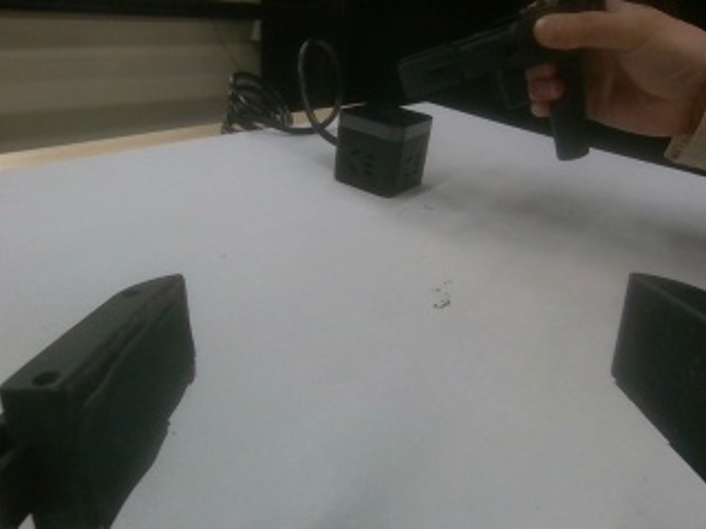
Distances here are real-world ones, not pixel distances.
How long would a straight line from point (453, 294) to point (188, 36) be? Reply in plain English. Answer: The actual distance between point (453, 294) and point (188, 36) is close to 157.4 centimeters.
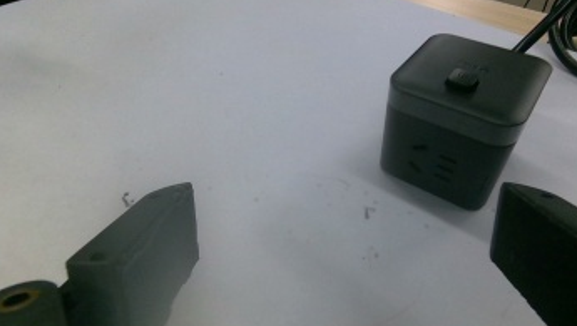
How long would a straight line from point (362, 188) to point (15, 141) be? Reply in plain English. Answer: The actual distance between point (362, 188) and point (15, 141) is close to 22.9 centimeters.
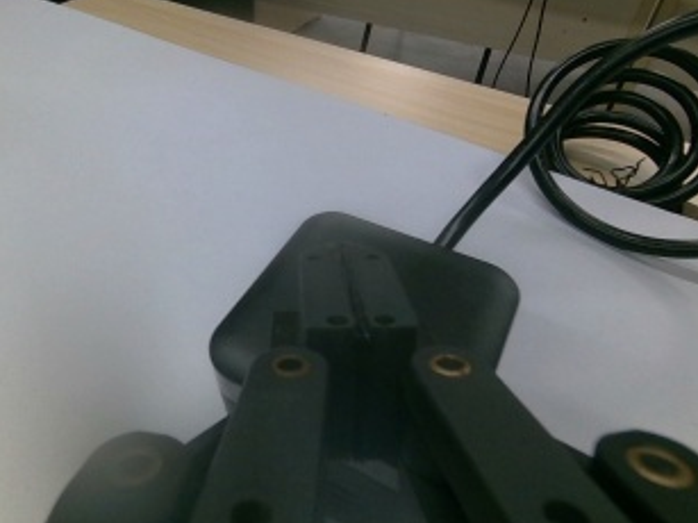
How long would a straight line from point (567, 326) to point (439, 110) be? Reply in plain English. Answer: The actual distance between point (567, 326) and point (439, 110) is close to 18.5 centimeters.
